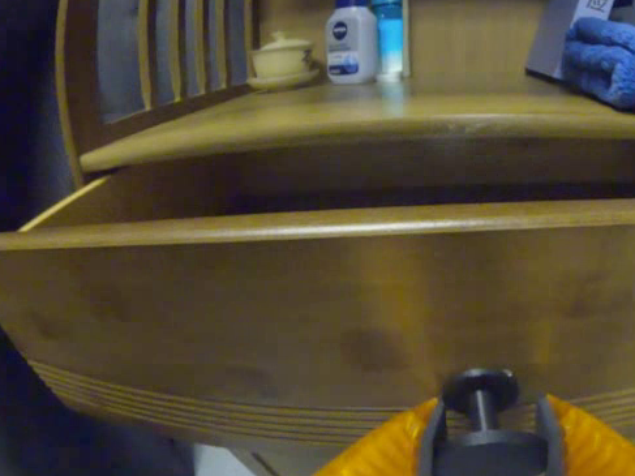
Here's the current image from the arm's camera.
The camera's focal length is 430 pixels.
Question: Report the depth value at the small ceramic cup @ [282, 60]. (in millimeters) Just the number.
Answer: 460

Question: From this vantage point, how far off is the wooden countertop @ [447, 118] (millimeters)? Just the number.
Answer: 203

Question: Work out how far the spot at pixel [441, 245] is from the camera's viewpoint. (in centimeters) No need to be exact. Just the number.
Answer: 11

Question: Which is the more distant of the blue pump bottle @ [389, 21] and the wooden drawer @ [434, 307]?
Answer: blue pump bottle

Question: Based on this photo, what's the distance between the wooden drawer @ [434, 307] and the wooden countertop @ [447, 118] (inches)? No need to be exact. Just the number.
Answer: 5

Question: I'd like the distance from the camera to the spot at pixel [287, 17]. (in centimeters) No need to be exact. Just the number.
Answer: 53

